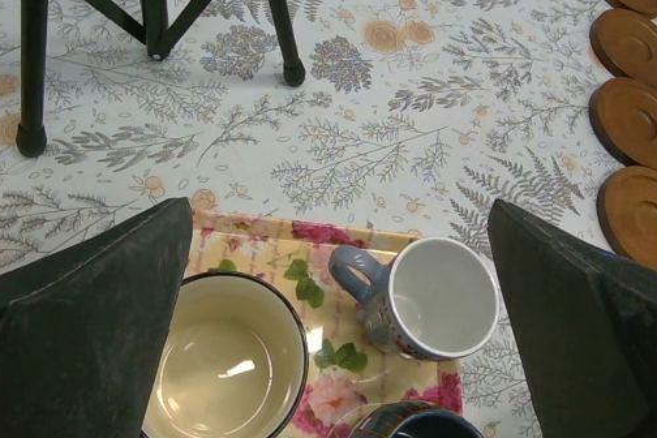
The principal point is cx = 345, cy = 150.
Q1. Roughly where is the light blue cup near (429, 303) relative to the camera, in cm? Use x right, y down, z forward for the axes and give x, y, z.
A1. (5.6, 10.2, 34.3)

